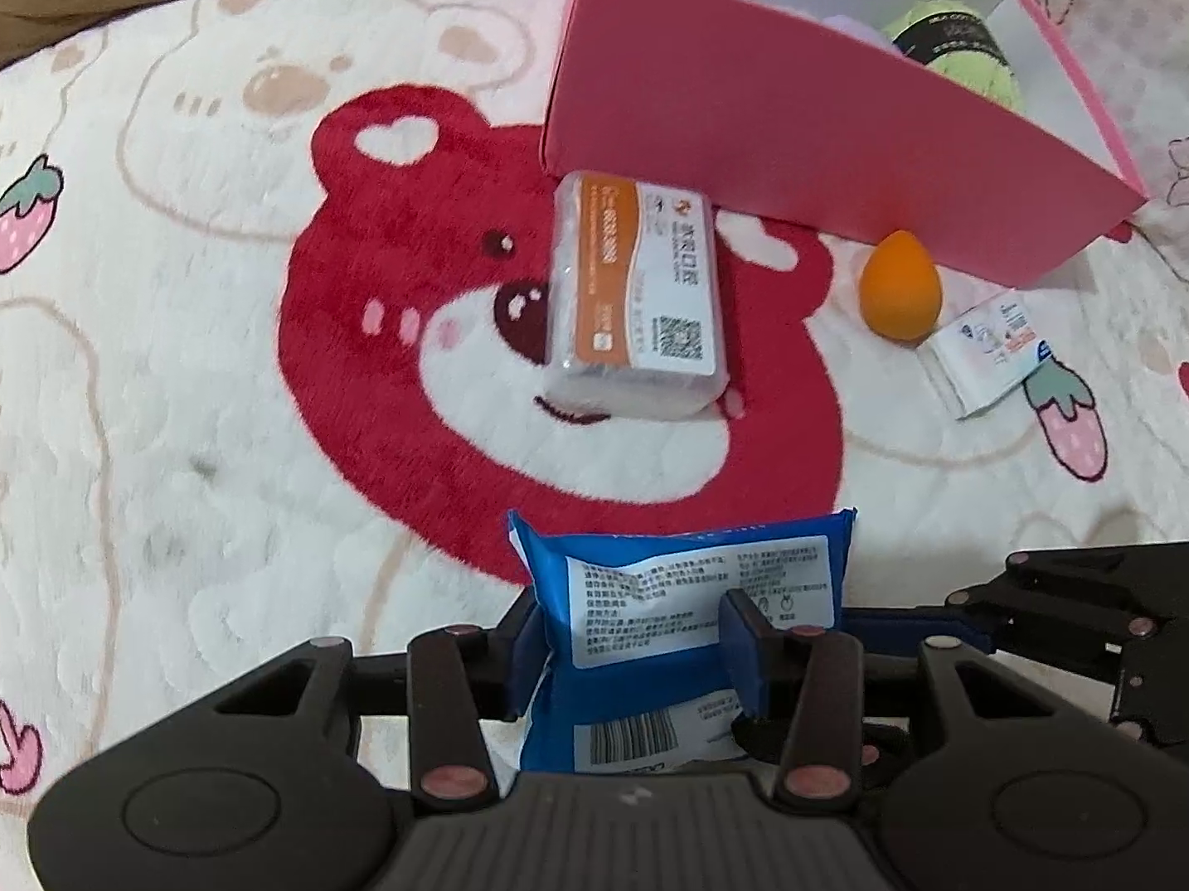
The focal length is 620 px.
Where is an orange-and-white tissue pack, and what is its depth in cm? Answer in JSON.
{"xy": [638, 300], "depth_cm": 20.2}
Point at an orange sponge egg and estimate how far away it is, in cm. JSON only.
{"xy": [902, 282], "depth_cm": 24.1}
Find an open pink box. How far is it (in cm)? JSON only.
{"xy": [790, 120], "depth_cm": 20.5}
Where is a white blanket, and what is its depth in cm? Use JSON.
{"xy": [168, 404], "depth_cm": 17.9}
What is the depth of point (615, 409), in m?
0.215
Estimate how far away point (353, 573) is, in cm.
17.8
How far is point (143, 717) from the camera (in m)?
0.141
